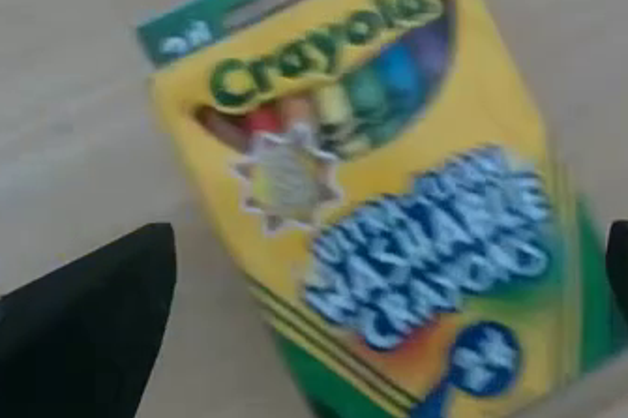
How far from the tips of my gripper is the flat yellow-and-green cardboard crayon box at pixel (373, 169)?
2.3 centimetres

